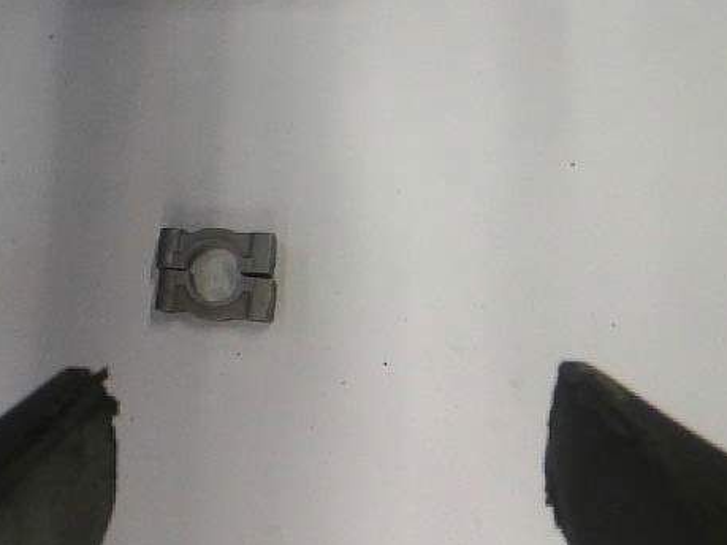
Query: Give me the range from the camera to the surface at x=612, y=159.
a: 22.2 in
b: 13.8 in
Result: b
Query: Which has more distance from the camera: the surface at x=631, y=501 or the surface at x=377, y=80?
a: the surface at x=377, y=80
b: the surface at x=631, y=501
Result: a
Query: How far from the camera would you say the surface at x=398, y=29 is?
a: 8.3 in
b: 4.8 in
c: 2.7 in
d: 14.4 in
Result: d
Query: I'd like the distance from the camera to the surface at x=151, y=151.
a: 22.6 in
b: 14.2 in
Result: b
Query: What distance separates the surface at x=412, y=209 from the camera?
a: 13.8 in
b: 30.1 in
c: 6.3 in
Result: a
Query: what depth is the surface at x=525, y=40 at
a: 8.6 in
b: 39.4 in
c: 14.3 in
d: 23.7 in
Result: c
